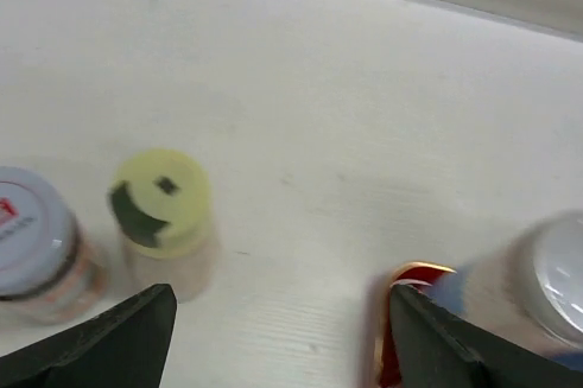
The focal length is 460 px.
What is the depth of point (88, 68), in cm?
35.2
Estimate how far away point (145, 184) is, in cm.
21.7
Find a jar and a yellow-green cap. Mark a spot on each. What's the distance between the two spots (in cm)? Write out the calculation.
Jar: at (4, 240), depth ≈ 20.9 cm
Yellow-green cap: at (159, 195), depth ≈ 21.7 cm
Difference in the image plane ≈ 7.2 cm
Depth difference = 21.7 - 20.9 = 0.8 cm
Total distance = sqrt(difference in the image plane^2 + depth difference^2) = sqrt(7.2^2 + 0.8^2) = 7.2 cm
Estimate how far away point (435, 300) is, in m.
0.270
